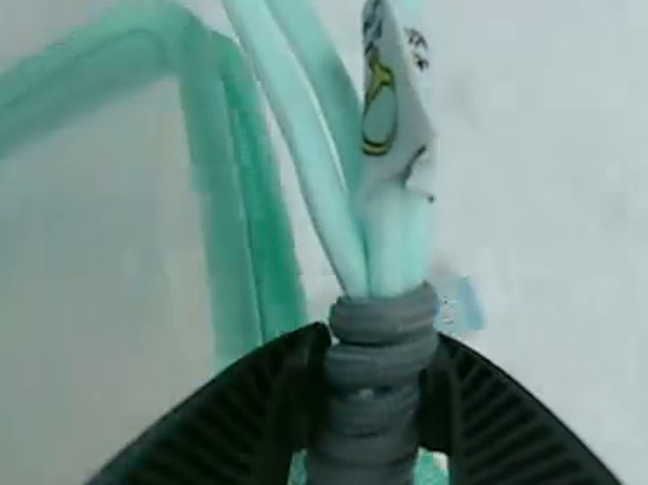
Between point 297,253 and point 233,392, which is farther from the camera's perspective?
point 297,253

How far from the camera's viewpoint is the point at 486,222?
0.249m

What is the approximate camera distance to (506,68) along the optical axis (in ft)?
0.810

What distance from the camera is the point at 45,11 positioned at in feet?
0.900

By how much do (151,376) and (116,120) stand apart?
0.087m

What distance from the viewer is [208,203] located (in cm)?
25.7

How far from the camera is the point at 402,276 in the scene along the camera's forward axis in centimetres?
12.6

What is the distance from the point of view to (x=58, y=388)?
27.5cm

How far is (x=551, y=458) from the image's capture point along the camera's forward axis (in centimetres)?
9.8

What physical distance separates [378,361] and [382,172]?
0.030 metres

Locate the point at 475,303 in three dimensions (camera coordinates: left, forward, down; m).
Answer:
(-0.049, 0.249, 0.020)

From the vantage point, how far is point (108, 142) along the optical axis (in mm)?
272

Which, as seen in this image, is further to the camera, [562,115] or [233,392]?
[562,115]

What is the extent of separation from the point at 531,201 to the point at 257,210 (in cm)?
8.7

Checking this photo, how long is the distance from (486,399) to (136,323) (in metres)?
0.178

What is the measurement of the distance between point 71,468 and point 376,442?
0.596 ft

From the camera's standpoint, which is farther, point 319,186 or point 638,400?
point 638,400

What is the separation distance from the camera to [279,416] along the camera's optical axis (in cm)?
11.2

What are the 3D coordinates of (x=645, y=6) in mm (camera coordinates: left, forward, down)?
(-102, 239, -75)

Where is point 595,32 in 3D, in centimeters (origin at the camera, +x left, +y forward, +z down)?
(-8.6, 24.2, -6.7)

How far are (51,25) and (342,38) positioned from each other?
10.0cm
